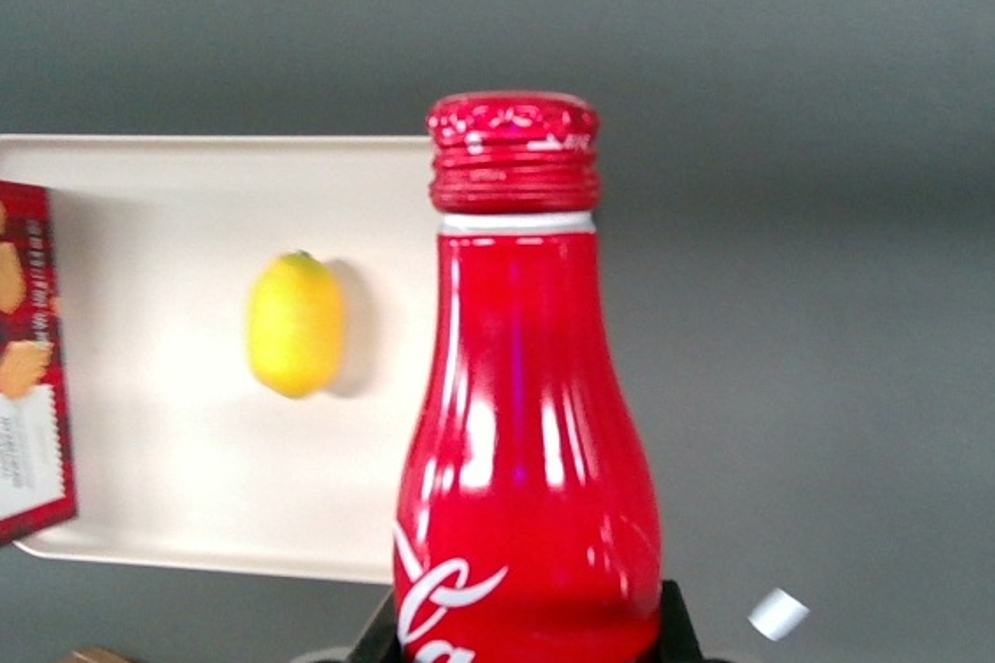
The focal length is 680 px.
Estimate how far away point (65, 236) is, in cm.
41.4
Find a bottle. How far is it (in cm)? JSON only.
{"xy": [530, 524], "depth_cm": 11.5}
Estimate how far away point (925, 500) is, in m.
0.387
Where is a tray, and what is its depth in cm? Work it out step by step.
Location: (208, 472)
Edge pixels: (217, 568), (219, 137)
Span in pixels = √((219 − 217)² + (568 − 137)²) = 431 px
Physical span ≈ 26.7 cm
Distance = focal length × physical span ÷ span in pixels = 680 × 26.7 ÷ 431 = 42.1 cm
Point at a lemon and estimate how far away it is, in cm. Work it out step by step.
Location: (294, 326)
Edge pixels: (292, 396), (300, 252)
Span in pixels = √((300 − 292)² + (396 − 252)²) = 144 px
Physical span ≈ 7.9 cm
Distance = focal length × physical span ÷ span in pixels = 680 × 7.9 ÷ 144 = 37.3 cm
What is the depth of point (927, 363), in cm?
37.9
